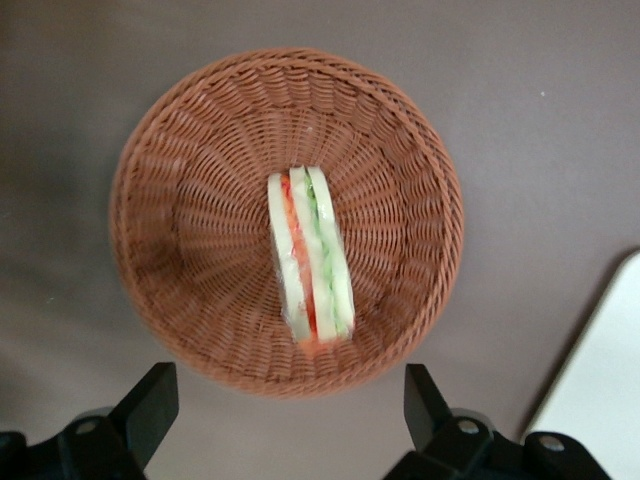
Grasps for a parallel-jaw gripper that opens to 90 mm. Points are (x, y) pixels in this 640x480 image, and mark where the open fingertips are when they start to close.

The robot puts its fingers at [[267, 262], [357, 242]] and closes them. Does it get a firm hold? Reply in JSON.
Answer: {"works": true}

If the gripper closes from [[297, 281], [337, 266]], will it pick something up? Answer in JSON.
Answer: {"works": false, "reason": "too_narrow"}

